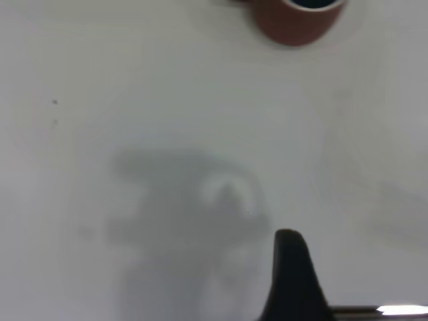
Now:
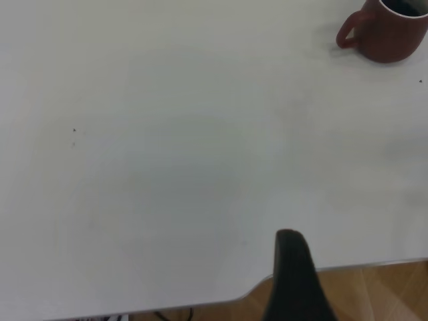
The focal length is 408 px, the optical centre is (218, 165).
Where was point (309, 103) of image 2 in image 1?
[352, 96]
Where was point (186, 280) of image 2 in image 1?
[179, 303]
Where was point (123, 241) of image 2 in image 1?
[112, 254]
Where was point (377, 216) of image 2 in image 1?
[397, 253]
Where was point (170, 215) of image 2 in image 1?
[166, 227]
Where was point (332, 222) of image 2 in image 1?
[346, 255]
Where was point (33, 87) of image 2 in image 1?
out of view
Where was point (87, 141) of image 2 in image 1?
[70, 121]
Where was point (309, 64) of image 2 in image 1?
[363, 35]
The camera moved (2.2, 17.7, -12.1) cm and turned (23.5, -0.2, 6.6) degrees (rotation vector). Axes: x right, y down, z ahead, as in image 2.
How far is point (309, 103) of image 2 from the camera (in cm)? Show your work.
Match in image 1: (352, 96)
Lens distortion: small
Without the rotation = (352, 96) rotated by (-23.5, 0.2, -6.6) degrees = (356, 250)
Parallax in y = 250 - 103 = 147 px
Pixels from centre = 250 - 165 = 85 px
Depth = (focal length * move down - pixels from centre * move ahead) / parallax = (408 * 17.7 - 85 * (-12.1)) / 147 = (7221.6 - (-1028.5)) / 147 = 8250.1 / 147 = 56.1 cm
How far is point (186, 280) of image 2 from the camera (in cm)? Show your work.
Match in image 1: (179, 303)
Lens distortion: small
Without the rotation = (179, 303) rotated by (-23.5, 0.2, -6.6) degrees = (202, 539)
Parallax in y = 539 - 280 = 259 px
Pixels from centre = 539 - 165 = 374 px
Depth = (focal length * move down - pixels from centre * move ahead) / parallax = (408 * 17.7 - 374 * (-12.1)) / 259 = (7221.6 - (-4525.4)) / 259 = 11747 / 259 = 45.4 cm
